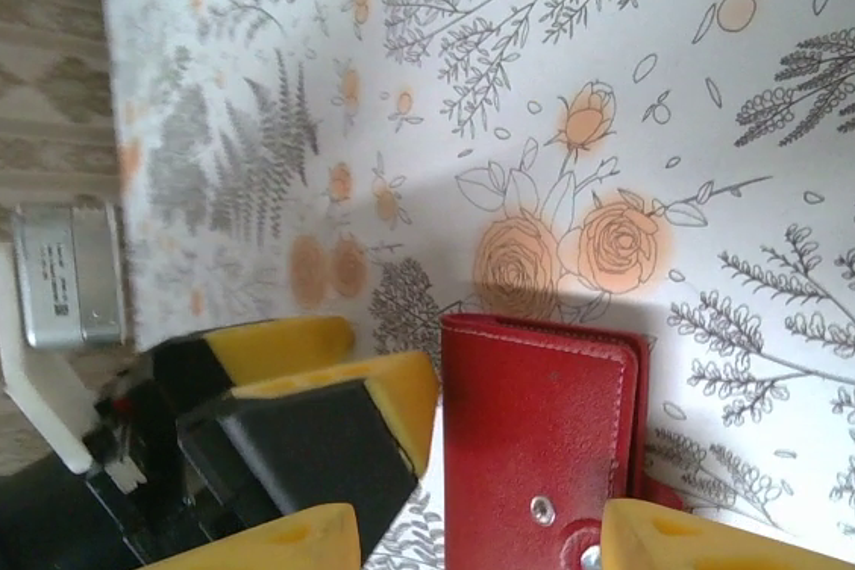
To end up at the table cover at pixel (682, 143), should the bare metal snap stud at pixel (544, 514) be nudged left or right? right
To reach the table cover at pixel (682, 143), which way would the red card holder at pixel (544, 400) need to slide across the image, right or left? right
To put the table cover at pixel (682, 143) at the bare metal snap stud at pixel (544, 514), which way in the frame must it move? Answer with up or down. down
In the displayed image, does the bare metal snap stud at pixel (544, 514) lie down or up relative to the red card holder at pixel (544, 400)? down
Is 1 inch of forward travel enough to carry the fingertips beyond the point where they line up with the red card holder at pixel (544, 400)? no
